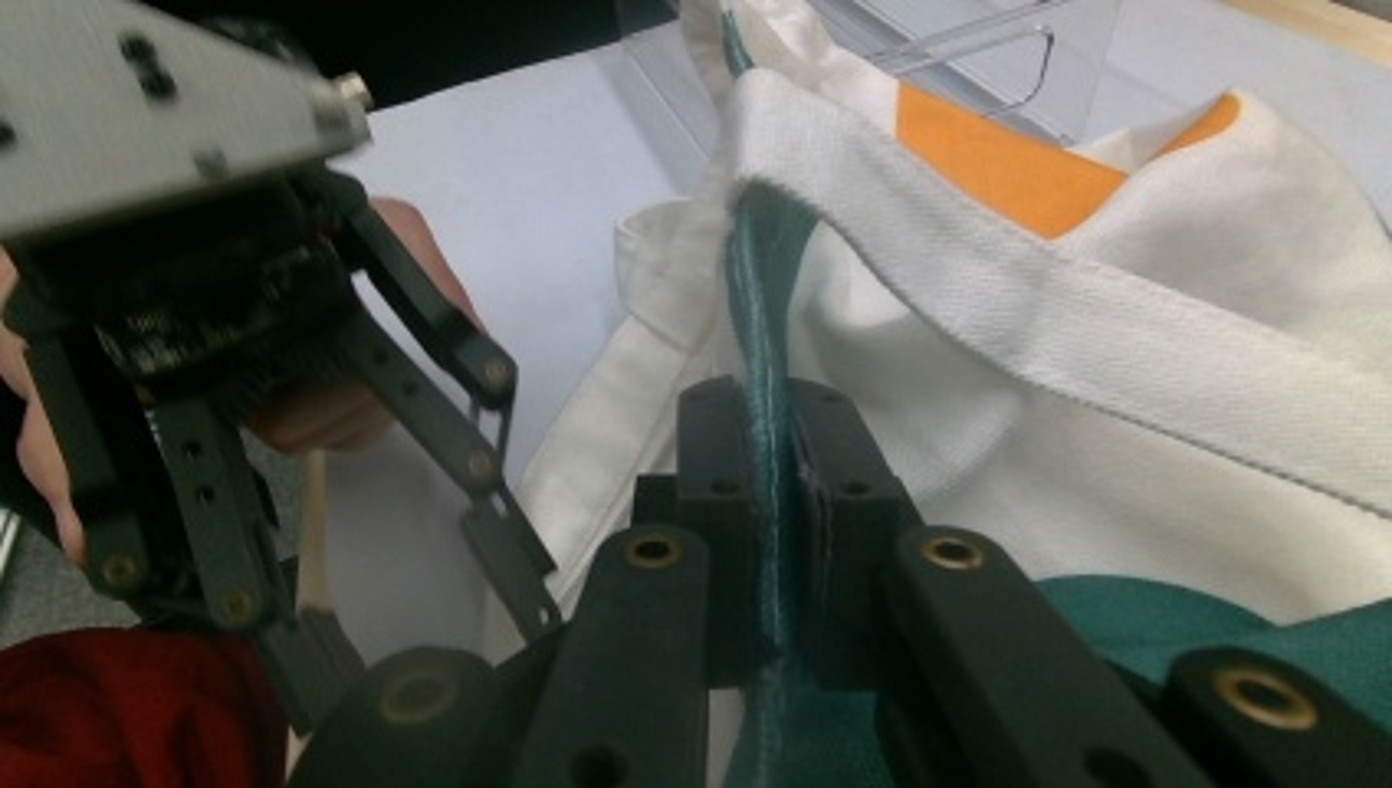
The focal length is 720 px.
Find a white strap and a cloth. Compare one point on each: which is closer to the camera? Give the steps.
White strap: pixel (1124, 346), depth ≈ 9.5 cm
Cloth: pixel (142, 710), depth ≈ 27.8 cm
Compare the depths: 9.5 < 27.8
Closer to the camera: white strap
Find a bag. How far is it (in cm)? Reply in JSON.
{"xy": [1088, 320], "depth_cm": 9.5}
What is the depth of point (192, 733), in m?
0.274
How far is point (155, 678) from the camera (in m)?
0.294
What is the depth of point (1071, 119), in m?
0.332
